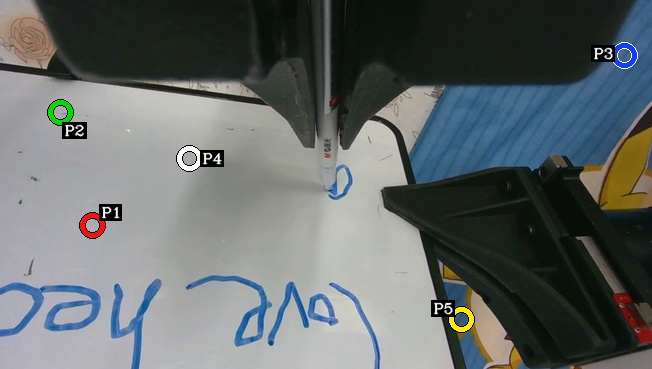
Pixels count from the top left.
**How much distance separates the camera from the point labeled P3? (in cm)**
Roughly 26.1 centimeters from the viewpoint.

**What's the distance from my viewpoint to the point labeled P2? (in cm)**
It's 18.7 centimeters away.

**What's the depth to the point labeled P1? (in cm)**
That's 15.3 centimeters.

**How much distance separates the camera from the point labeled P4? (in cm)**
I'd estimate 18.7 centimeters.

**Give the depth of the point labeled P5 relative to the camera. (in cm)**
It's about 32.7 centimeters away.

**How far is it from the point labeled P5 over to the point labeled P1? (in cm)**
Just about 32.2 centimeters.

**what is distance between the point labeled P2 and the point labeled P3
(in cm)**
Around 40.0 centimeters.

